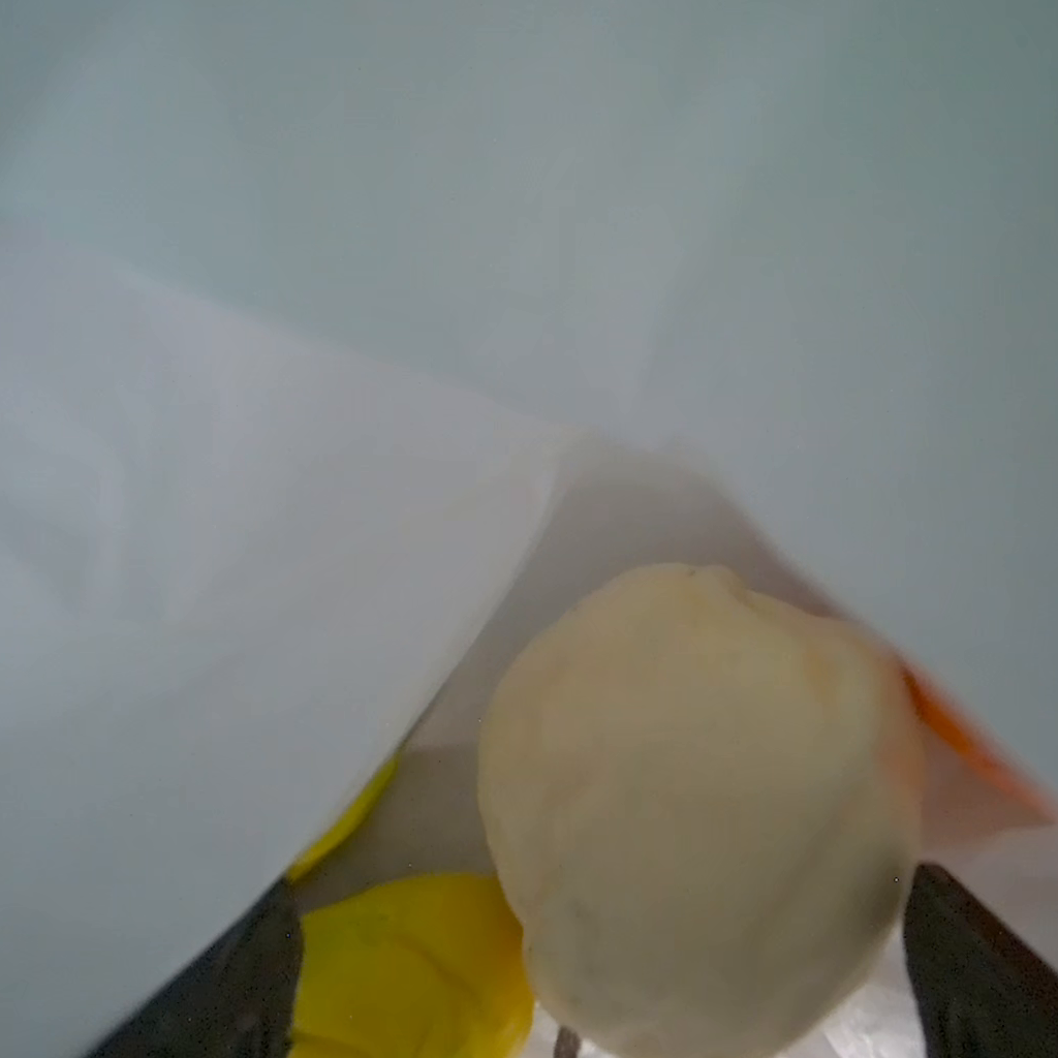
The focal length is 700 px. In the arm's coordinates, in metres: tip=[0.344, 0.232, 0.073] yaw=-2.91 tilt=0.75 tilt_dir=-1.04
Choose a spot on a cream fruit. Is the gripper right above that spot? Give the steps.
Cream fruit: at (691, 828)
Spot straight below the gripper: (593, 892)
Error right in the picture ≈ 0.014 m
Error up in the picture ≈ 0.008 m
Picture right, in the arm's axes = (cos(yaw), sin(yaw)) = (cos(-2.91), sin(-2.91)) = (-0.973, -0.230)
Picture up, in the arm's axes = (-sin(yaw), cos(yaw)) = (0.230, -0.973)
Move = error right * picture right + error up * picture up = 0.014 * (-0.973, -0.230) + 0.008 * (0.230, -0.973) = (-0.012, -0.011) m
Goal = tip + move = (0.344, 0.232) + (-0.012, -0.011) = (0.332, 0.221) m
Distance to move = sqrt((-0.012)^2 + (-0.011)^2) = 0.016 m
Lined up (within 0.02 m)? 0.016 < 0.02, so yes
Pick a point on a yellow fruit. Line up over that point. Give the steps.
Yellow fruit: at (412, 977)
Spot straight below the gripper: (593, 892)
Error right in the picture ≈ -0.040 m
Error up in the picture ≈ -0.021 m
Picture right, in the arm's axes = (cos(yaw), sin(yaw)) = (cos(-2.91), sin(-2.91)) = (-0.973, -0.230)
Picture up, in the arm's axes = (-sin(yaw), cos(yaw)) = (0.230, -0.973)
Move = error right * picture right + error up * picture up = -0.040 * (-0.973, -0.230) + (-0.021) * (0.230, -0.973) = (0.034, 0.030) m
Goal = tip + move = (0.344, 0.232) + (0.034, 0.030) = (0.378, 0.262) m
Distance to move = sqrt(0.034^2 + 0.030^2) = 0.045 m
Lined up before moving (within 0.02 m)? 0.045 >= 0.02, so no
